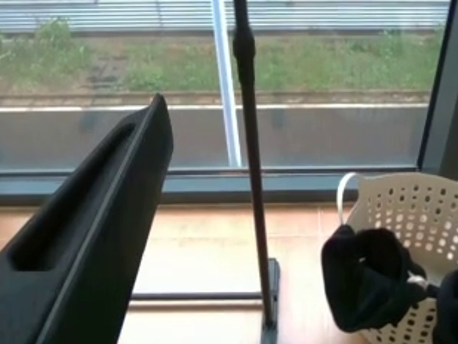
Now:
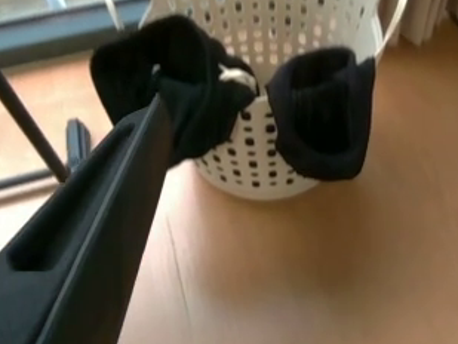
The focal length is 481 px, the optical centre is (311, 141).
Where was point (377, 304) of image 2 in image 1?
out of view
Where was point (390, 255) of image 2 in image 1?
out of view
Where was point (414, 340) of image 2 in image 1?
out of view
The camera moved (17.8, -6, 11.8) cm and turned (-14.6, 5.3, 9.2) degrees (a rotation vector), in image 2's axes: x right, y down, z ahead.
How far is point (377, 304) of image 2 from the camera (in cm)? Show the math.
Match in image 1: out of view, so can't triangulate
Depth by eye ≈ 82.1 cm
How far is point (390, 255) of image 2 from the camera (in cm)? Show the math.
Match in image 1: out of view, so can't triangulate
Depth by eye ≈ 87.8 cm
